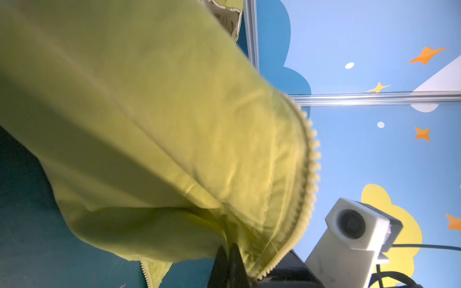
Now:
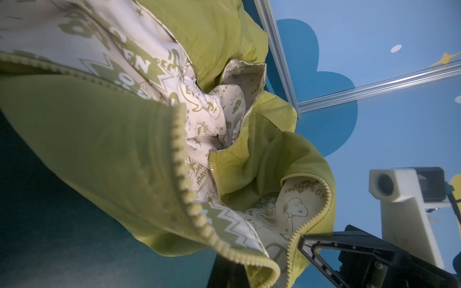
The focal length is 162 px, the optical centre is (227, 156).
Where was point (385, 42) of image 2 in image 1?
[343, 56]
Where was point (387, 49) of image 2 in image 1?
[343, 64]
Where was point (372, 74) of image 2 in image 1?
[326, 85]
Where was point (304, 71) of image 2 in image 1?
[272, 63]
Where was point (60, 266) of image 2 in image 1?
out of view
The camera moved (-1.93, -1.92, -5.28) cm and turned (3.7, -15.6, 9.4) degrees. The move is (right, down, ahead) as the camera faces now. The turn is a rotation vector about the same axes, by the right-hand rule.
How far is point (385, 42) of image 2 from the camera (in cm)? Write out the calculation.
In image 1: (343, 56)
Lens distortion: small, but non-square pixels can throw off triangulation
Depth by eye ≈ 47.3 cm
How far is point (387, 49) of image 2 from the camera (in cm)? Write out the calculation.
In image 1: (343, 64)
Lens distortion: small, but non-square pixels can throw off triangulation
Depth by eye ≈ 49.0 cm
